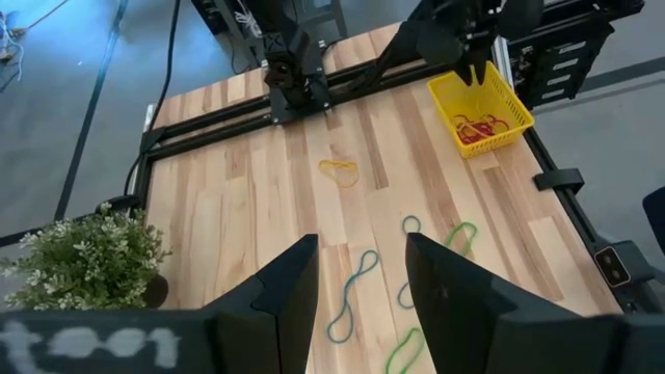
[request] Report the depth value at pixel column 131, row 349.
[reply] 3.5 centimeters
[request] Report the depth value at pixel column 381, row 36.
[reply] 75.2 centimeters
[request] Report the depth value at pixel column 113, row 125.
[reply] 239.3 centimeters
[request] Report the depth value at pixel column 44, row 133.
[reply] 258.4 centimeters
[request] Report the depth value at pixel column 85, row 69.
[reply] 290.2 centimeters
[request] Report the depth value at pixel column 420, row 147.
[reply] 59.3 centimeters
